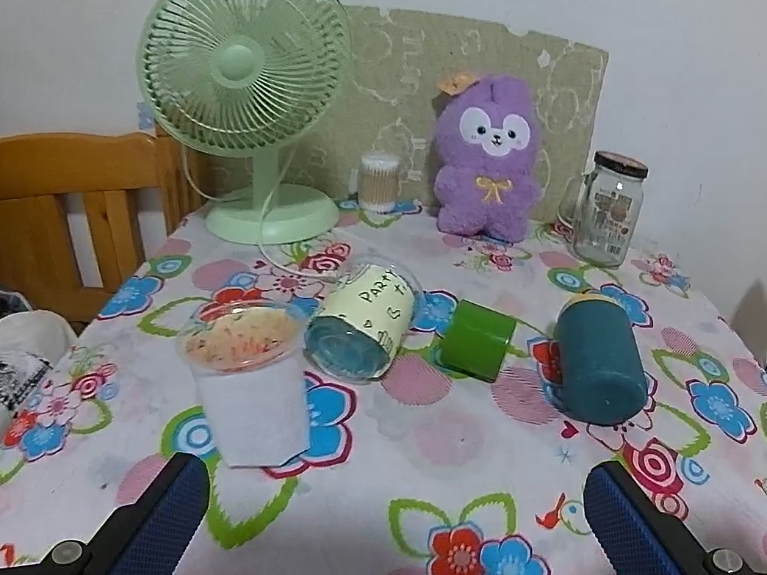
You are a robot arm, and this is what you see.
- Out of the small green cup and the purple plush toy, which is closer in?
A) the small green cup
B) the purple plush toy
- A
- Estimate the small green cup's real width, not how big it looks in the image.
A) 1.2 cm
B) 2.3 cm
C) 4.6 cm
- C
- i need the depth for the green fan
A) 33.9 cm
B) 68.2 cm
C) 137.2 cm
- A
